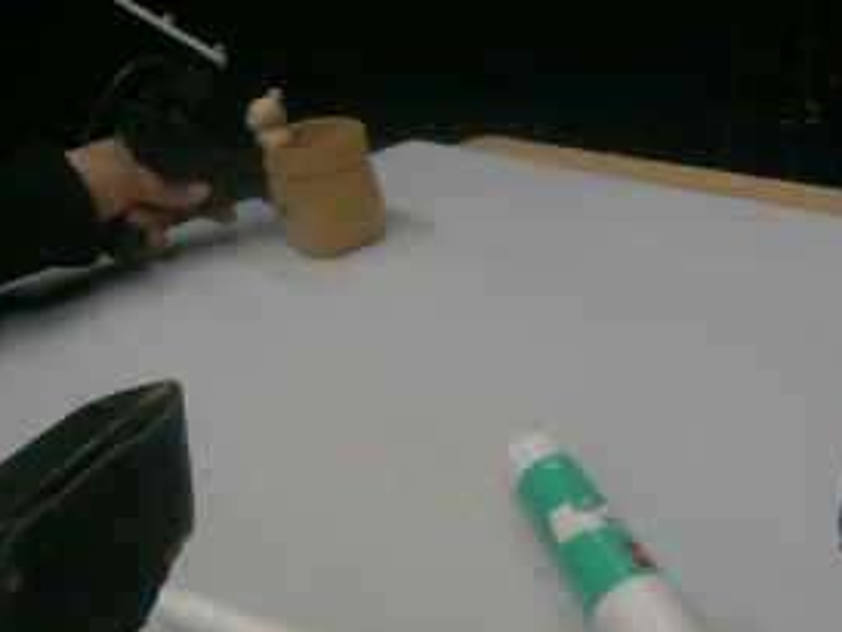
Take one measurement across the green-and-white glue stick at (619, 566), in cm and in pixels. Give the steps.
Real size ~ 2.3 cm
Edges: (574, 593), (646, 551)
Size in pixels = sqrt((646 - 574)**2 + (593 - 551)**2) = 83 px
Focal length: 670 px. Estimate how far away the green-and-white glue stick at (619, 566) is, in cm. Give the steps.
Distance from the camera = focal length * real size / size in pixels = 670 * 2.3 / 83 = 18.6 cm
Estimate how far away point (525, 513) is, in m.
0.226
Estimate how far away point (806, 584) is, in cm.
20.0
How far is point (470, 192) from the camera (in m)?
0.539
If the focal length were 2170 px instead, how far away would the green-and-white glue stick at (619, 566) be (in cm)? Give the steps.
Distance from the camera = focal length * real size / size in pixels = 2170 * 2.3 / 83 = 60.1 cm
